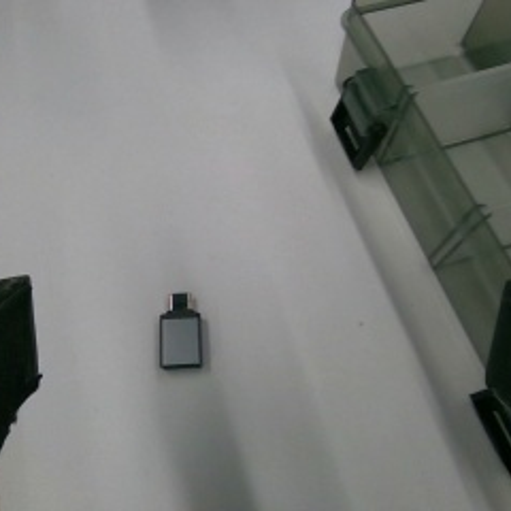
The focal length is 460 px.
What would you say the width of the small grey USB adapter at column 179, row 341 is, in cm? 1.4 cm.
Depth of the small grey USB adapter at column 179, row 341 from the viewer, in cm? 15.9 cm.
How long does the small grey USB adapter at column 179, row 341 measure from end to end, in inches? 1.0 in.
